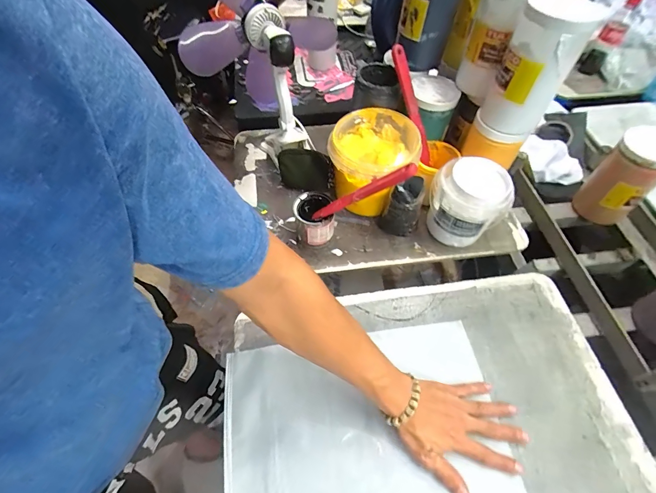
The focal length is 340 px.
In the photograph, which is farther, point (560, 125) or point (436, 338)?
point (560, 125)

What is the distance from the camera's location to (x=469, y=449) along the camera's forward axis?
0.446 meters

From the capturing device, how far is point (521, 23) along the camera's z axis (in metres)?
0.463

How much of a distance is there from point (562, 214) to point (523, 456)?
18.52 inches

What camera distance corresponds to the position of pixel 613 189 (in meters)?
0.603

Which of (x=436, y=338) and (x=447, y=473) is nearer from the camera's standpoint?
(x=447, y=473)

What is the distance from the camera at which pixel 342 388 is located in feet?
1.652

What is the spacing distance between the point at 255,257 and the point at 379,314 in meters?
0.314

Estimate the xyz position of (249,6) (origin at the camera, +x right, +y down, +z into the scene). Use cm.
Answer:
(-14.8, -45.0, 64.5)

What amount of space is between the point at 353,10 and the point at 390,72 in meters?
0.707

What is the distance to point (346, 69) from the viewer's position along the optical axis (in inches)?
41.16

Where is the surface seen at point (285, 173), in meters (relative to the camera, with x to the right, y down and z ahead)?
(-0.091, -0.157, 0.736)

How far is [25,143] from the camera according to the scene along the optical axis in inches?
6.79

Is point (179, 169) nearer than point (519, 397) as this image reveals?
Yes

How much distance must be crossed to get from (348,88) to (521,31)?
0.503 m

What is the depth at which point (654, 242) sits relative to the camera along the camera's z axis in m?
0.632

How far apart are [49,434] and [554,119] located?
1000 millimetres

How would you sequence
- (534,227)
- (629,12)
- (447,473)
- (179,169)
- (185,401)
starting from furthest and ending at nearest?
(629,12), (534,227), (185,401), (447,473), (179,169)

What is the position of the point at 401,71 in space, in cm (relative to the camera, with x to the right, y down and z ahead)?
(14.0, -33.3, 65.4)

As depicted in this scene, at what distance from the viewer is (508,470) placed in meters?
0.442

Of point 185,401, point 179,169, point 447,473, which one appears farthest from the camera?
point 185,401

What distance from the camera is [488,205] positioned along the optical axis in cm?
54.4

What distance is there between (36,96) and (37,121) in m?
0.012
